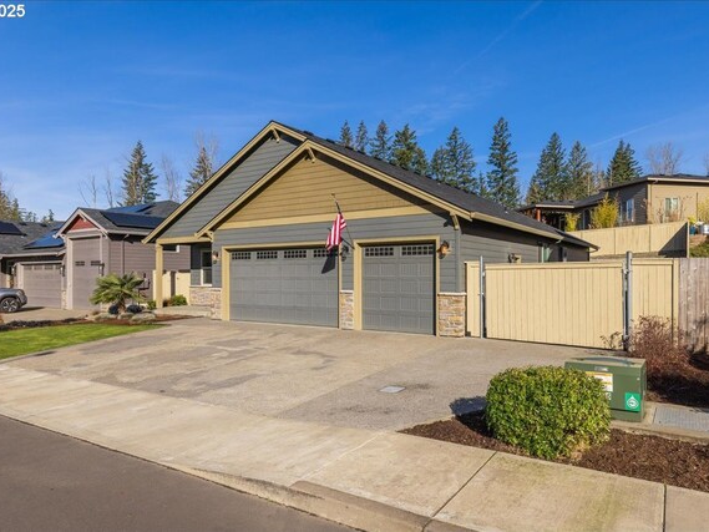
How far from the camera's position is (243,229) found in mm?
17610

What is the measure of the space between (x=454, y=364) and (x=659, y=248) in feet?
75.0

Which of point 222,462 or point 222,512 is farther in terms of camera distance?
point 222,462

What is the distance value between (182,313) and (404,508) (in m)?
17.9

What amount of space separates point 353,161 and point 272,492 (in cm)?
1109

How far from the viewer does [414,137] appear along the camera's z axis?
6081 centimetres

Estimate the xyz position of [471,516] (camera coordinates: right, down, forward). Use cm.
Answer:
(91, 194, 392)

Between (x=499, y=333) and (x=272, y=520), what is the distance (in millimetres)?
9292

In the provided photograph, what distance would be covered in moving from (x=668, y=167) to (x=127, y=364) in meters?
63.8

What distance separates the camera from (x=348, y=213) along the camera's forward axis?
15.0 metres

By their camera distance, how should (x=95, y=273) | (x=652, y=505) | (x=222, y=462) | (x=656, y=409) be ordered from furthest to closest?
(x=95, y=273) → (x=656, y=409) → (x=222, y=462) → (x=652, y=505)

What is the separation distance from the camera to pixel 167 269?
25.5 meters

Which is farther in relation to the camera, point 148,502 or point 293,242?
point 293,242

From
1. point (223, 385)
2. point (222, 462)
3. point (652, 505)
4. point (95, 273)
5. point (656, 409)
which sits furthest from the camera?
point (95, 273)

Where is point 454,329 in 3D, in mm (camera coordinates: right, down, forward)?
(2555, 1623, 12975)

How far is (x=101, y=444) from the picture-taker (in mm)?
6179

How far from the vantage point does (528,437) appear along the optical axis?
5194 millimetres

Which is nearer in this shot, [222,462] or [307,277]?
[222,462]

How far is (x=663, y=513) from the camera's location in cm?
383

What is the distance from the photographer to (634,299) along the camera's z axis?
10528 millimetres

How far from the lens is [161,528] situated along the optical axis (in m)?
4.06

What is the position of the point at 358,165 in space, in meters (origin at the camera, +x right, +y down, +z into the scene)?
(0.11, -2.86, 14.42)

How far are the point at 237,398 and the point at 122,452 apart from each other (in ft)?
7.69
